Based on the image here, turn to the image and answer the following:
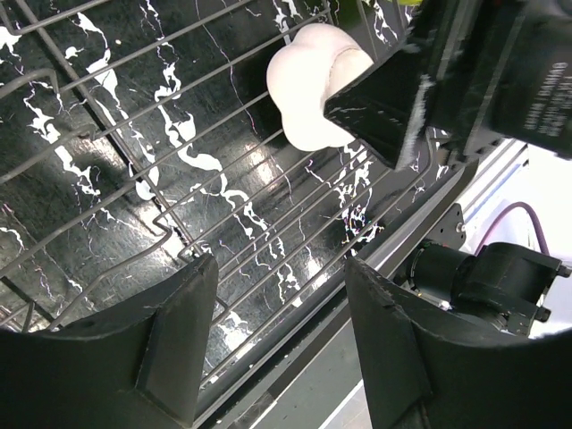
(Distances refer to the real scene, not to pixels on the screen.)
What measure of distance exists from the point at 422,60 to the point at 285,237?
0.196m

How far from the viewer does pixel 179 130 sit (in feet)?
0.825

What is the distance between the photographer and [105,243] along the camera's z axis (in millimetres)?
238

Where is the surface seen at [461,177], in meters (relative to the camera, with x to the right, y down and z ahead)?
(0.236, -0.055, 0.469)

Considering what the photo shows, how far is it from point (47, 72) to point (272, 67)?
14.1 cm

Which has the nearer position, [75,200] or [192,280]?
[192,280]

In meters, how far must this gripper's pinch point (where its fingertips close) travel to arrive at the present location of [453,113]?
0.117

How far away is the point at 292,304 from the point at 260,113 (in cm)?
18.5

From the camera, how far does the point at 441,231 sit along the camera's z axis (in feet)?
1.498

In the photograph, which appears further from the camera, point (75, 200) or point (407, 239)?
point (407, 239)

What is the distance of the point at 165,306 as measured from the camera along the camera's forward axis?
0.088 m

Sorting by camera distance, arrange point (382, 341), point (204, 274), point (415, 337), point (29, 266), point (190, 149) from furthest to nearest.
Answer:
point (190, 149), point (29, 266), point (204, 274), point (382, 341), point (415, 337)

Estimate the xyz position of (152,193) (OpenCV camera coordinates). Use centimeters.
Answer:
(-9.7, -1.7, 24.9)

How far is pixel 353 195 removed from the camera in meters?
0.365

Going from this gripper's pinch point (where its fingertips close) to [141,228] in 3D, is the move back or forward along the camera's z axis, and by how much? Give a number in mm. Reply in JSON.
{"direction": "forward", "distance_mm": 101}

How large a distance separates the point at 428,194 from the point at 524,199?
27.5cm

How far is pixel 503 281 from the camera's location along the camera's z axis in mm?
332

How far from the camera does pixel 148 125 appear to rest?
0.239 metres

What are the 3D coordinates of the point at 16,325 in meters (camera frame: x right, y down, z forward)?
(-0.171, 0.068, 0.218)

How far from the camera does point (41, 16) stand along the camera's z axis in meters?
0.196

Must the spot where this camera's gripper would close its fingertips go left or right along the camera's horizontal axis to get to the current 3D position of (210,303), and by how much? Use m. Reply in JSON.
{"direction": "left", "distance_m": 0.028}

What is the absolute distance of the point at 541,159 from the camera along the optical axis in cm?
57.3

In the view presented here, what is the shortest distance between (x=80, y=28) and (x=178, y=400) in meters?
0.220

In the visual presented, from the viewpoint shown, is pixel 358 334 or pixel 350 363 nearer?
pixel 358 334

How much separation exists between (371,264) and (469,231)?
0.653ft

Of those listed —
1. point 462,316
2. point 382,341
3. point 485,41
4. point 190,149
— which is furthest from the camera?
point 462,316

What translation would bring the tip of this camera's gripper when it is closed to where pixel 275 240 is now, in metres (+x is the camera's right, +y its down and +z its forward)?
(-0.009, 0.002, 0.170)
